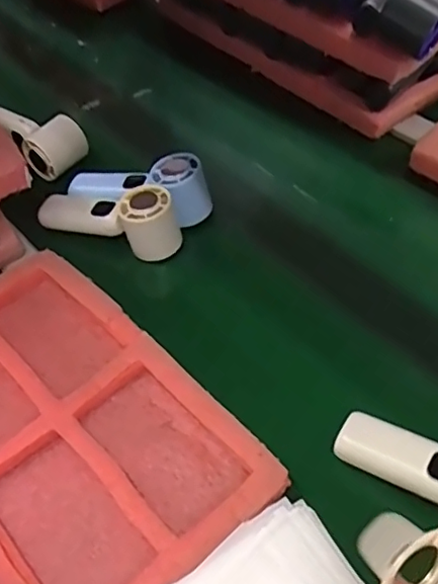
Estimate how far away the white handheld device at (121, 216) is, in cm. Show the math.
Edge pixels: (41, 224), (174, 209)
Physical size ≈ 13.9 cm
Size in pixels = √((174 - 41)² + (224 - 209)²) = 134 px
Focal length ≈ 590 px
Distance from the camera = focal length · physical size / size in pixels = 590 · 13.9 / 134 = 61.2 cm
